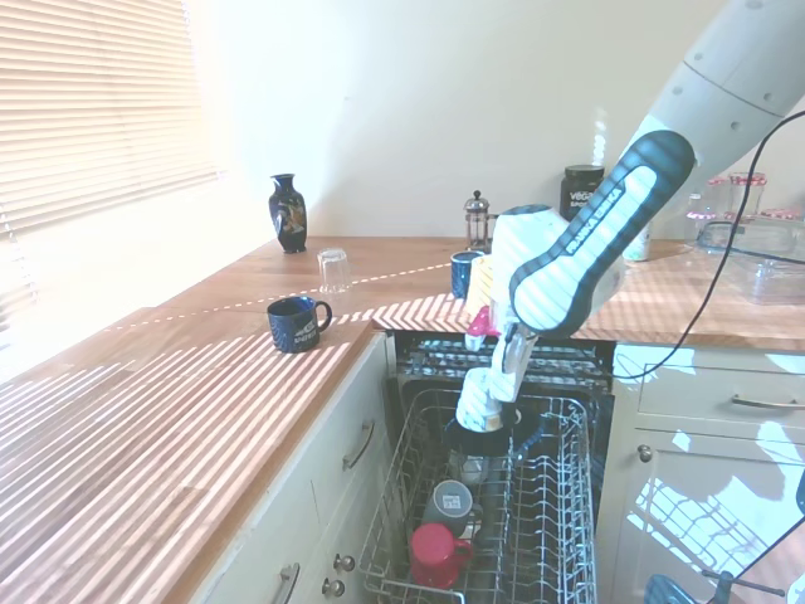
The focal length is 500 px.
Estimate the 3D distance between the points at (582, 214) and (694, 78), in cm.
15.6
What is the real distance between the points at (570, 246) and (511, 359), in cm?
19.8
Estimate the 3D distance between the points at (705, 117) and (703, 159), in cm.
3.8
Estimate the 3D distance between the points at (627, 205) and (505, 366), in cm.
27.0
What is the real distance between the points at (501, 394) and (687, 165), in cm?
36.5
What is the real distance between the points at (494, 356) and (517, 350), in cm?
3.2
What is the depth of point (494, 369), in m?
0.689
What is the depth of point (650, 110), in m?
0.511
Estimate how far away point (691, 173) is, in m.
0.480
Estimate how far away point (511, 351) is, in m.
0.684
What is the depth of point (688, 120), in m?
0.475
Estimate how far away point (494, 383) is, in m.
0.694
